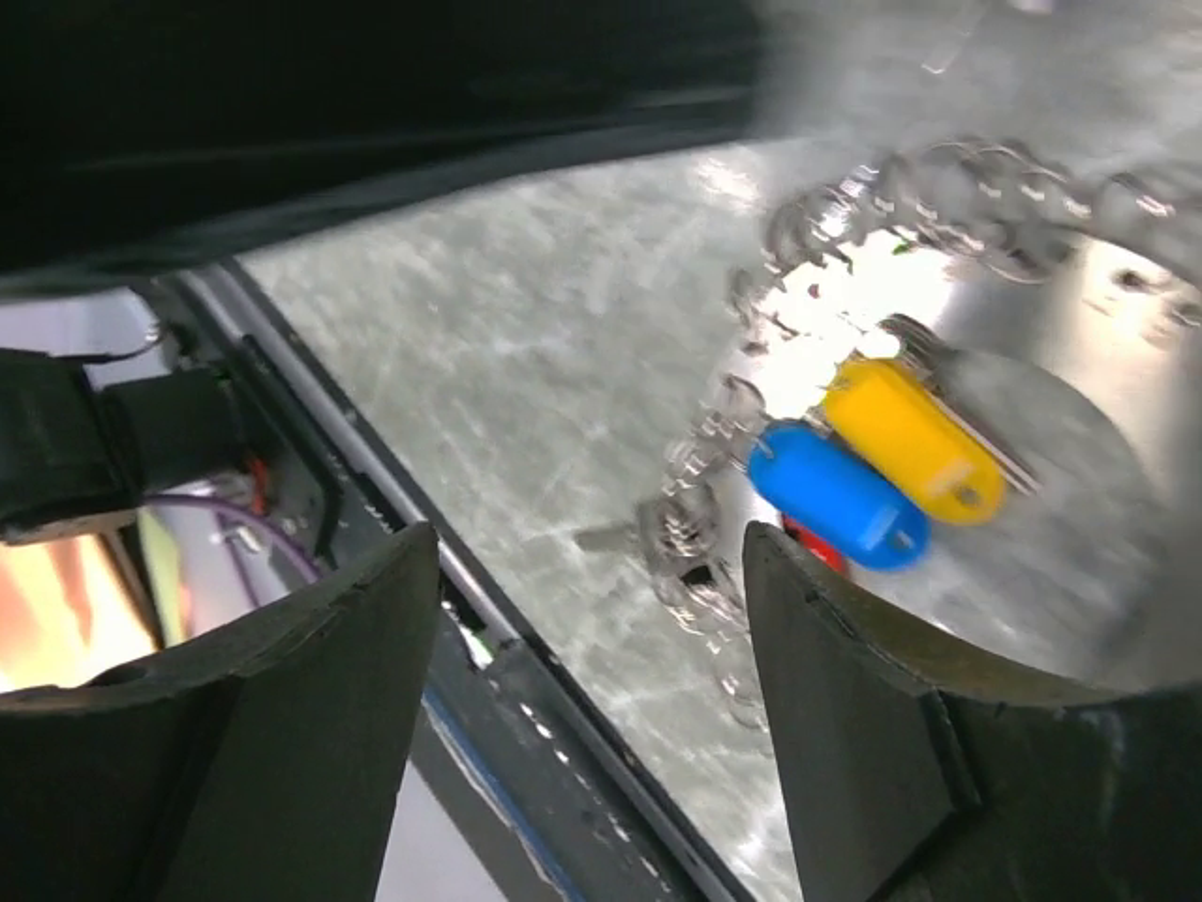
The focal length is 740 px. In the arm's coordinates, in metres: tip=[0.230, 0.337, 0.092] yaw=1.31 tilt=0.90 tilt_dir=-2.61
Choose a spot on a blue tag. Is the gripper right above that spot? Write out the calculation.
Blue tag: pixel (802, 474)
Where the gripper would land: (762, 464)
Offset right in the picture ≈ 0.010 m
Offset up in the picture ≈ 0.000 m
Picture right, in the arm's axes = (cos(yaw), sin(yaw)) = (cos(1.31), sin(1.31)) = (0.258, 0.966)
Picture up, in the arm's axes = (-sin(yaw), cos(yaw)) = (-0.966, 0.258)
Move = offset right × picture right + offset up × picture up = 0.010 × (0.258, 0.966) + 0.000 × (-0.966, 0.258) = (0.003, 0.010) m
New position = tip + move = (0.230, 0.337) + (0.003, 0.010) = (0.233, 0.347) m
Distance to move = √(0.003² + 0.010²) = 0.010 m
Lined up (within 0.02 m)? 0.010 < 0.02, so yes
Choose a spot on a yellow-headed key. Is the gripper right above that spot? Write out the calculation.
Yellow-headed key: pixel (878, 408)
Where the gripper would land: (762, 464)
Offset right in the picture ≈ 0.028 m
Offset up in the picture ≈ 0.019 m
Picture right, in the arm's axes = (cos(yaw), sin(yaw)) = (cos(1.31), sin(1.31)) = (0.258, 0.966)
Picture up, in the arm's axes = (-sin(yaw), cos(yaw)) = (-0.966, 0.258)
Move = offset right × picture right + offset up × picture up = 0.028 × (0.258, 0.966) + 0.019 × (-0.966, 0.258) = (-0.011, 0.032) m
New position = tip + move = (0.230, 0.337) + (-0.011, 0.032) = (0.219, 0.369) m
Distance to move = √((-0.011)² + 0.032²) = 0.034 m
Lined up (within 0.02 m)? 0.034 ≥ 0.02, so no
